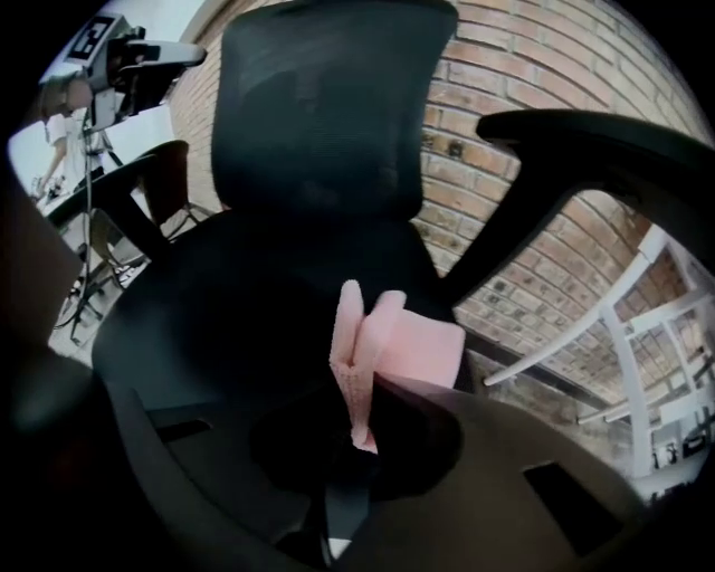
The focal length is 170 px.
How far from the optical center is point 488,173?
29.7cm

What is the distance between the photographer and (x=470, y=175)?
315mm

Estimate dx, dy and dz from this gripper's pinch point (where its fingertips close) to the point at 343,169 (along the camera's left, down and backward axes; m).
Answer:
(0.022, -0.276, -0.179)

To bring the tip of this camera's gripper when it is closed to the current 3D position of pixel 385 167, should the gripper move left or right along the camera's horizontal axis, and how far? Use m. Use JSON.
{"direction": "right", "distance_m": 0.059}

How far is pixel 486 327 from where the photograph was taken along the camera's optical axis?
550mm

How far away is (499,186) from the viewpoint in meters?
0.30

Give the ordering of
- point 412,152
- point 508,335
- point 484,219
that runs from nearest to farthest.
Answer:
1. point 412,152
2. point 484,219
3. point 508,335

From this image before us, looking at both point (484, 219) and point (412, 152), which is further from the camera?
point (484, 219)

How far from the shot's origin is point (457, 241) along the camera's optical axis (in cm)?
42.8

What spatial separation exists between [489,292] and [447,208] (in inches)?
12.52

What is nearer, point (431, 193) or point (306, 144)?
point (306, 144)

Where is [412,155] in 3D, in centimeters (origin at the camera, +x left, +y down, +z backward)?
(-10.0, -23.7, -25.6)

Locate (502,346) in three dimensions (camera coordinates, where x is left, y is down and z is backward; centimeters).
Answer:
(-60.2, 26.1, -55.3)

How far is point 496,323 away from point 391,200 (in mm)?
589

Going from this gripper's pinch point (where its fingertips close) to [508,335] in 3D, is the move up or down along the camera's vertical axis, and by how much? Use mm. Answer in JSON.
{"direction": "down", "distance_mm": 148}

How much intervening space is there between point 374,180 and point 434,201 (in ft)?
0.63

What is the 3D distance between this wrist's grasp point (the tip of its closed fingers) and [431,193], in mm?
443

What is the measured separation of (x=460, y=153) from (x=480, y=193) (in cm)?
11.0

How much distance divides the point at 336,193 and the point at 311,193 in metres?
0.05

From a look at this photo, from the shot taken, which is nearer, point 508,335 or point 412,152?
point 412,152

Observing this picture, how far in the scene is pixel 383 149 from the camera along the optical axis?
258 mm

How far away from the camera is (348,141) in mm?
256

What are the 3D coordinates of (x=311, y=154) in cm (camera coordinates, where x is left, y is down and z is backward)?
(9.0, -24.8, -26.7)

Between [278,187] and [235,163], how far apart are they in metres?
0.11

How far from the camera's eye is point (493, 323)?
0.53 metres

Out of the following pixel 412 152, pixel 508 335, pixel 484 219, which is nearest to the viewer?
pixel 412 152

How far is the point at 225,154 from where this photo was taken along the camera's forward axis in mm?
242
